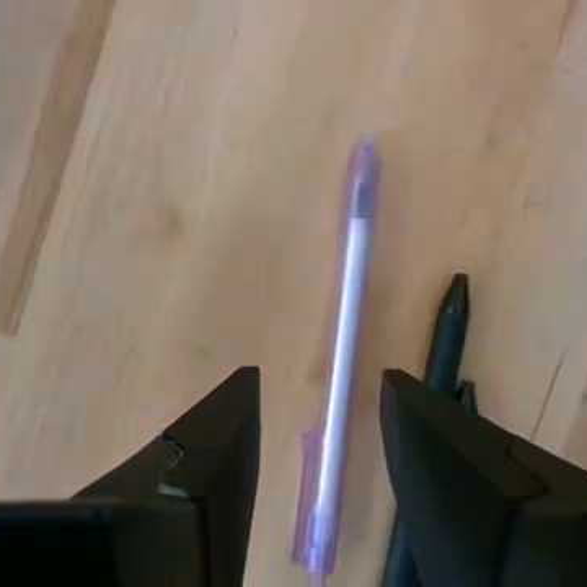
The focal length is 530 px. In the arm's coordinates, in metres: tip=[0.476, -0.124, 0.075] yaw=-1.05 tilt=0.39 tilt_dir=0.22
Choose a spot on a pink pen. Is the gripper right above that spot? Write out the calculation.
Pink pen: pixel (313, 551)
Going straight down, the gripper lands at: (281, 361)
Offset right in the picture ≈ 0.011 m
Offset up in the picture ≈ -0.063 m
Picture right, in the arm's axes = (cos(yaw), sin(yaw)) = (cos(-1.05), sin(-1.05)) = (0.498, -0.867)
Picture up, in the arm's axes = (-sin(yaw), cos(yaw)) = (0.867, 0.498)
Move = offset right · picture right + offset up · picture up = 0.011 · (0.498, -0.867) + (-0.063) · (0.867, 0.498) = (-0.049, -0.041) m
Target = tip + move = (0.476, -0.124) + (-0.049, -0.041) = (0.427, -0.165) m
Length of the move = √((-0.049)² + (-0.041)²) = 0.064 m
Lined up (within 0.02 m)? 0.064 ≥ 0.02, so no
